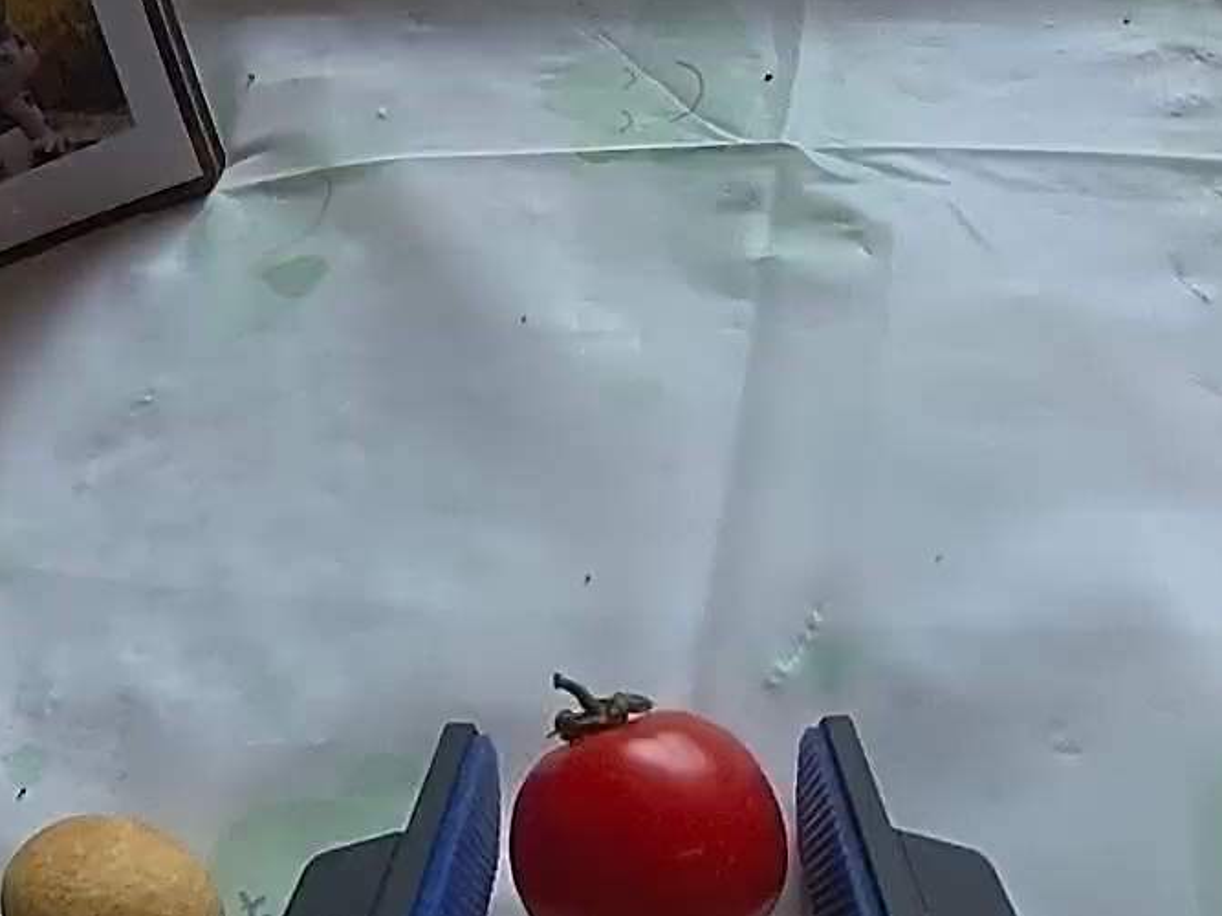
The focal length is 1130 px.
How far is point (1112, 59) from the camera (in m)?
0.202
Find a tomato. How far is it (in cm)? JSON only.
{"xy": [647, 843], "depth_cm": 10.4}
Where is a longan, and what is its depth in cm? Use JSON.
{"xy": [112, 907], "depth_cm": 11.1}
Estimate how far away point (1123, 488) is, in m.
0.143
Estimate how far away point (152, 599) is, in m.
0.161
